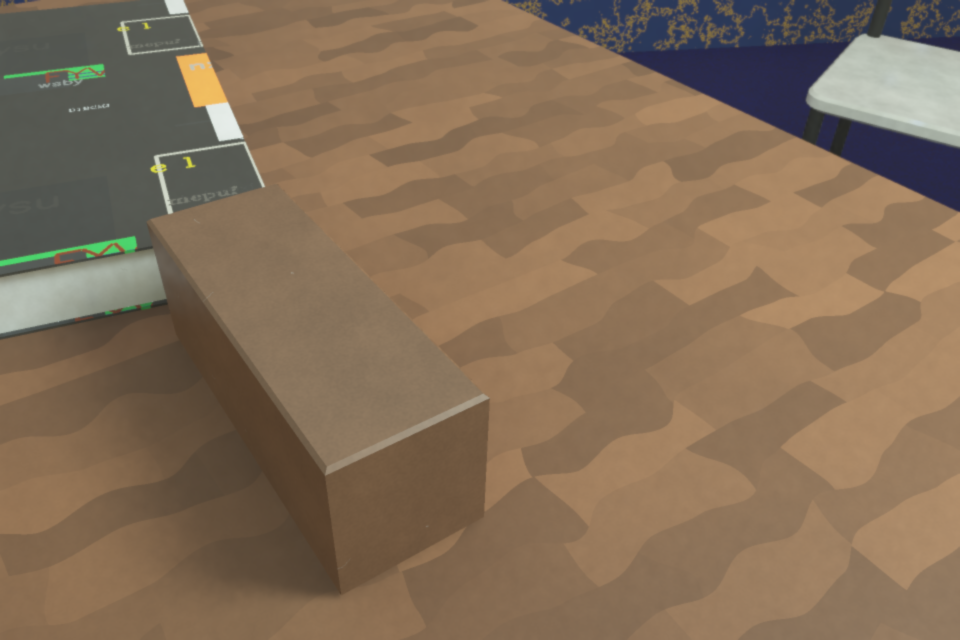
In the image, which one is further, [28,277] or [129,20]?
[129,20]

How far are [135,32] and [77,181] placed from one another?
0.487ft

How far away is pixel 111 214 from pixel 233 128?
0.232 feet

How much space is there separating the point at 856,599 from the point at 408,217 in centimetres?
20.4

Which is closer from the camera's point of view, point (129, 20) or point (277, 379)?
point (277, 379)

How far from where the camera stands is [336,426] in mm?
176

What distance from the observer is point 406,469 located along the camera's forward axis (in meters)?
0.181

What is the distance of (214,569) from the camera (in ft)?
0.652

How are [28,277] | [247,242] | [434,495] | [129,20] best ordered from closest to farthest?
[434,495], [247,242], [28,277], [129,20]

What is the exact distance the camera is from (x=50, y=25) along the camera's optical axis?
0.410 metres

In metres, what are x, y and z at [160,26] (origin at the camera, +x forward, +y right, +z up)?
(0.414, -0.160, 0.147)

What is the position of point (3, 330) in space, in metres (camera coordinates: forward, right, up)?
(0.262, -0.151, -0.003)

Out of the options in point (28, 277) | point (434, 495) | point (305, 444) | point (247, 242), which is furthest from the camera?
point (28, 277)

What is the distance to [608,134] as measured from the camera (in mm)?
386

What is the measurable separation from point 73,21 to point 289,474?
0.330 meters

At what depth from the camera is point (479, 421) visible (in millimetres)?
188

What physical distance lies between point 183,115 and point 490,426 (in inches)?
7.66

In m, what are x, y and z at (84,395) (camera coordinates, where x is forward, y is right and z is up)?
(0.243, -0.116, -0.022)

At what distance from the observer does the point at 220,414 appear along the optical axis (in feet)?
0.783

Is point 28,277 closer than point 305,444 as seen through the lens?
No

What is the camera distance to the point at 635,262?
0.305 metres

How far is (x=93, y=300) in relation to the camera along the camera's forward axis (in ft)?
0.880

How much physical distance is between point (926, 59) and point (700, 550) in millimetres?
1802
